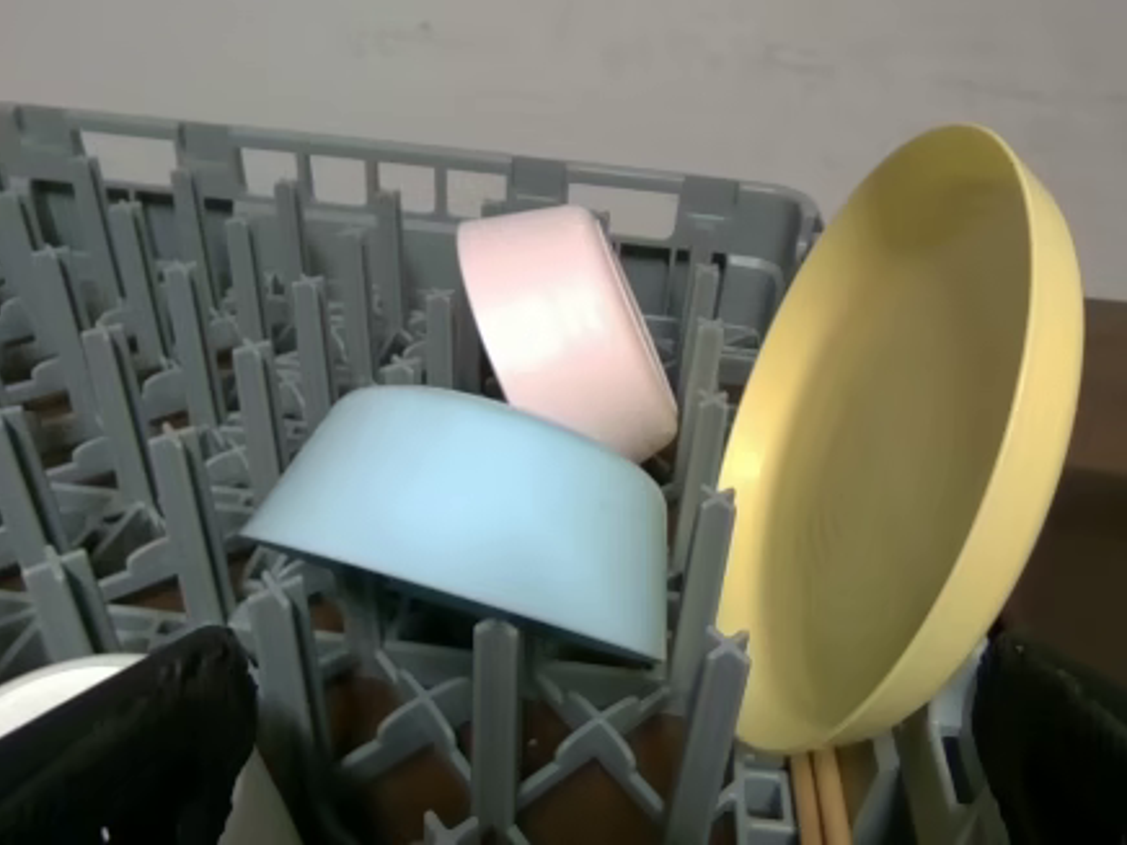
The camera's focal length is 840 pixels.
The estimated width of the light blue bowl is 48 millimeters.
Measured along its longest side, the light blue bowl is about 97 millimeters.
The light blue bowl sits 189 millimeters from the camera.
